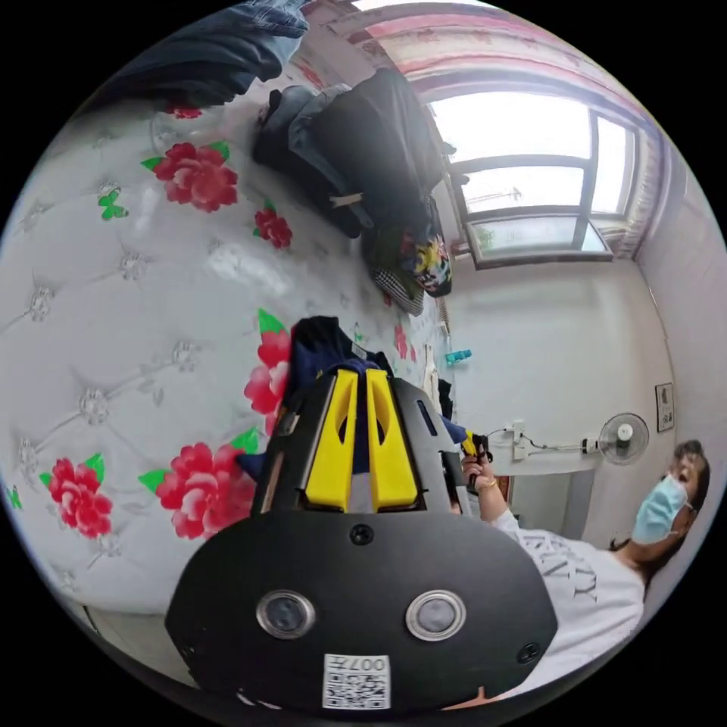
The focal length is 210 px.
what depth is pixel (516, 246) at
1.75 meters
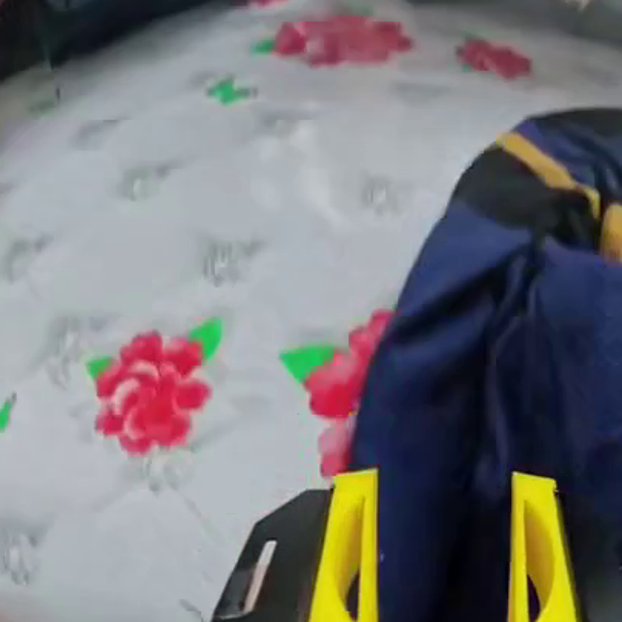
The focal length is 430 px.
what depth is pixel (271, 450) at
0.27 meters
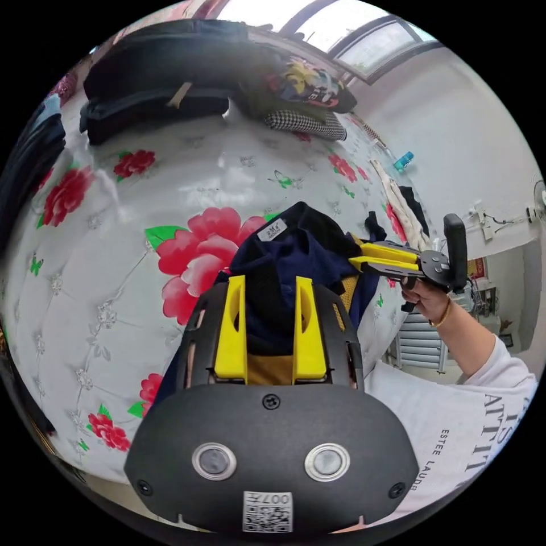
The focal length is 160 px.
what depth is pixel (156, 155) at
0.22 meters
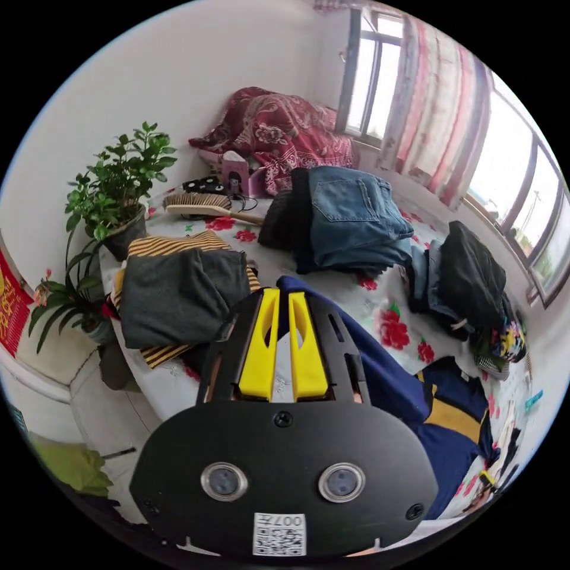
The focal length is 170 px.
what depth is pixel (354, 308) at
0.56 meters
